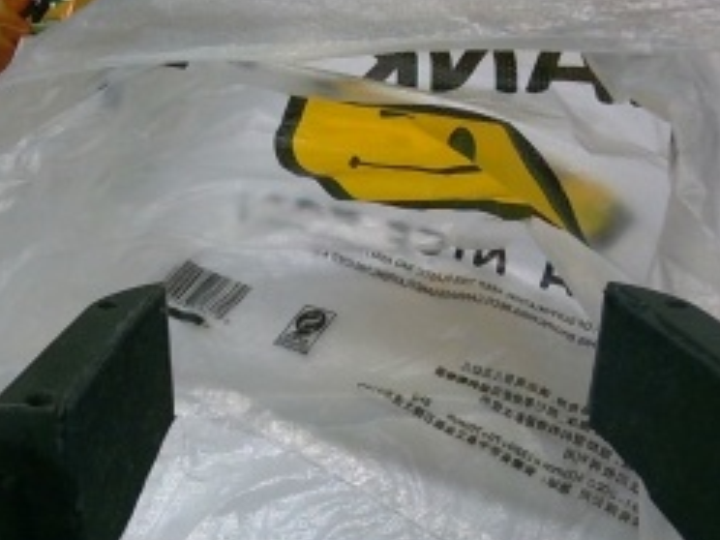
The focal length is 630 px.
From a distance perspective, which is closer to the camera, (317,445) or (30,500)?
(30,500)

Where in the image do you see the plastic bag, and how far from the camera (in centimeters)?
[384, 265], 24.6 centimeters

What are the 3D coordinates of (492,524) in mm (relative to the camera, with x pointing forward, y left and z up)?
(172, -36, -69)

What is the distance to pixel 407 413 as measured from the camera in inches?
7.87

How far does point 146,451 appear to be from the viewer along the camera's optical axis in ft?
0.291

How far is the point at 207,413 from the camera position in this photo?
0.207 meters

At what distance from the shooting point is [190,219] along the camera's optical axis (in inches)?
9.93

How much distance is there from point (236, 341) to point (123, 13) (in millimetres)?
116

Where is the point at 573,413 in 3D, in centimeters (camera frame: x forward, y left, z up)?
(19.3, -6.4, -4.4)

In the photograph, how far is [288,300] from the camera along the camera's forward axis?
0.241 metres

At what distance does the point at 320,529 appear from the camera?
175 millimetres

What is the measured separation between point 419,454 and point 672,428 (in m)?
0.114

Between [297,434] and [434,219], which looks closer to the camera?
[297,434]

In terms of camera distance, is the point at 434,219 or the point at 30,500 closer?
the point at 30,500

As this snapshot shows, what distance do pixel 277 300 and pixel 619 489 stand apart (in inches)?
5.19

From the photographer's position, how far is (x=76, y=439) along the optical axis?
68 millimetres

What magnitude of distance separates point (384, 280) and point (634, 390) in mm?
156

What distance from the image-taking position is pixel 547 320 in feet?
0.717
